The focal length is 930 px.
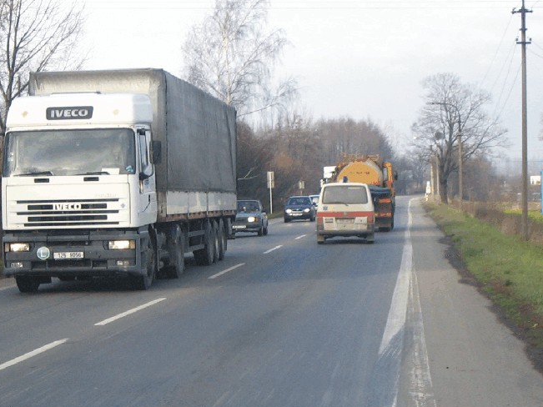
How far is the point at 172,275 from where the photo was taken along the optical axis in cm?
1977

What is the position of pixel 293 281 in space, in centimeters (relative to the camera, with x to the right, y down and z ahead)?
(44, 158, 1888)

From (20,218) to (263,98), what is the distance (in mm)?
41562

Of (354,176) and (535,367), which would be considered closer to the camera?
(535,367)

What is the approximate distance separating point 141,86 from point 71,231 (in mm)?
3692

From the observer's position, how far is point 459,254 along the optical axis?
88.3ft

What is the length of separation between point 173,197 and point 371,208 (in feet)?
45.0

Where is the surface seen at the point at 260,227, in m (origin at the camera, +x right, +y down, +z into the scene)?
(-0.48, 1.04, 40.53)

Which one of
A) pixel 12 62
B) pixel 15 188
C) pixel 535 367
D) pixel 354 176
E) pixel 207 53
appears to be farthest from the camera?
pixel 207 53

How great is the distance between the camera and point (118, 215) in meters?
16.0

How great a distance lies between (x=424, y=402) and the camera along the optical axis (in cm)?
792

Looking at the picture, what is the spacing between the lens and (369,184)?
41.5m

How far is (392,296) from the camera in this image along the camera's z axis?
16178 millimetres

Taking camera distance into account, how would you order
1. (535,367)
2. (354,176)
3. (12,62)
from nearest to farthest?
(535,367), (12,62), (354,176)

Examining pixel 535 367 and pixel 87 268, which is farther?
pixel 87 268

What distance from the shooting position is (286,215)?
57.3 m

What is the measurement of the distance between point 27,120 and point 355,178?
26865 mm

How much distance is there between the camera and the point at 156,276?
20.1 metres

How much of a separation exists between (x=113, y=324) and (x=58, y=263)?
380cm

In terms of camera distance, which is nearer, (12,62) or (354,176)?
(12,62)

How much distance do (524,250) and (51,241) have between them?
13611 mm

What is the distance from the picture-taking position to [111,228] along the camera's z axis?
16.0m

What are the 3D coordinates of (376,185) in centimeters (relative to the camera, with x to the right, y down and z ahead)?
(465, -80, 4143)
